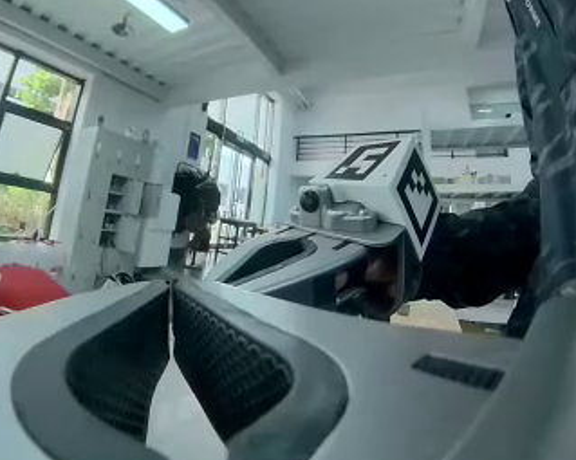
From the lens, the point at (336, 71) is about 2.72 metres away.
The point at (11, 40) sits 1.36 metres from the camera.
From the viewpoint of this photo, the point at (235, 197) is 5.33 metres away.
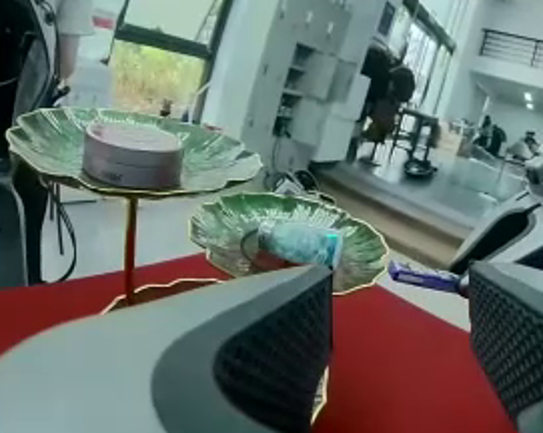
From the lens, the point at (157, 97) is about 2.78 metres away.
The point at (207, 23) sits 2.58 metres from the camera.
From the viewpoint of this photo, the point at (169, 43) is 2.52 metres away.
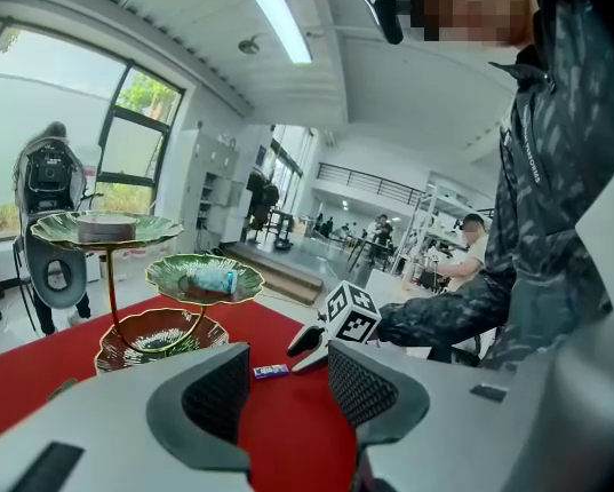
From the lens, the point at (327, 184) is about 5.62 metres away.
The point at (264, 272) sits 2.63 metres from the camera.
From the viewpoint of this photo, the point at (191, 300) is 0.19 metres away.
